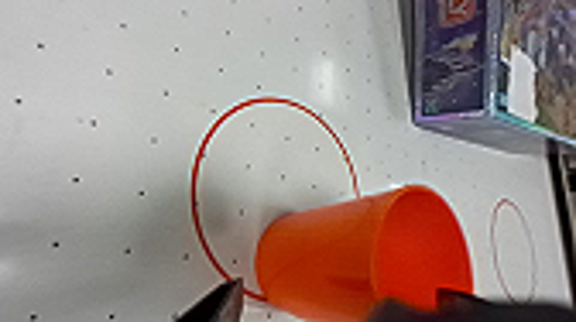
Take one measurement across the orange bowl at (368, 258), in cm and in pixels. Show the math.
True size ≈ 9.5 cm
Edge pixels: (259, 284), (462, 236)
Apparent size = √((462 − 259)² + (284 − 236)²) = 209 px
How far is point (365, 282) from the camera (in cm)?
9.8
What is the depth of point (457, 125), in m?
0.257
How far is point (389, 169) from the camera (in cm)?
24.0
